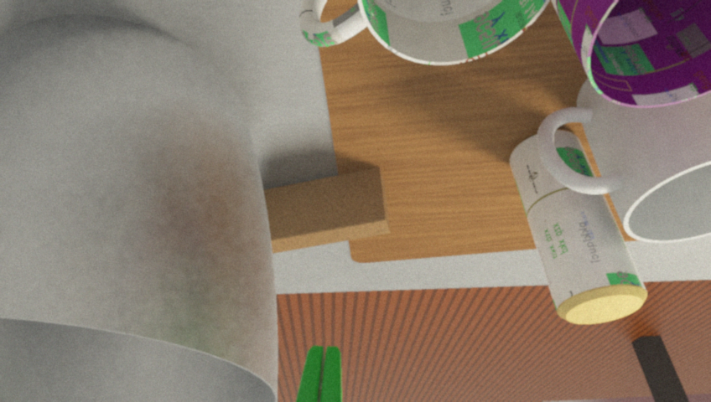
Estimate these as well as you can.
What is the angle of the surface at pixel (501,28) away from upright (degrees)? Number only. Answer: 0
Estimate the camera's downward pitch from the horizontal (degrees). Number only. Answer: 36
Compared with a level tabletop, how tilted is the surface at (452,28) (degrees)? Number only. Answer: 89
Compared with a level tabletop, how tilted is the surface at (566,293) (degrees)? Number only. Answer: 90
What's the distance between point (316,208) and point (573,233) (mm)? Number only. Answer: 183
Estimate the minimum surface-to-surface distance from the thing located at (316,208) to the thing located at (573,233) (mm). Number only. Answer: 100
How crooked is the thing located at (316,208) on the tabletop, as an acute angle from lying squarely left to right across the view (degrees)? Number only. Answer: 14
